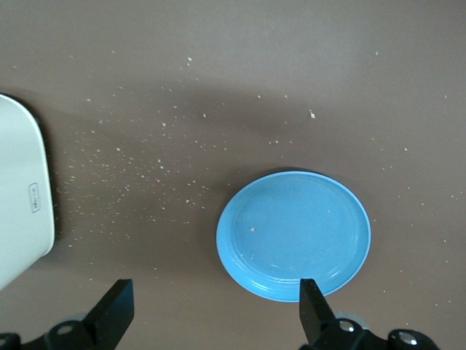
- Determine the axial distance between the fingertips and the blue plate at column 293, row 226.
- ~8 in
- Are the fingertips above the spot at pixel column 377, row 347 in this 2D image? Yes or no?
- Yes
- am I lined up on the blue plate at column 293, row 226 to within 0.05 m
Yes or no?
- No
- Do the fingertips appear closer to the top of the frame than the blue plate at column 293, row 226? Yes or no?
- No
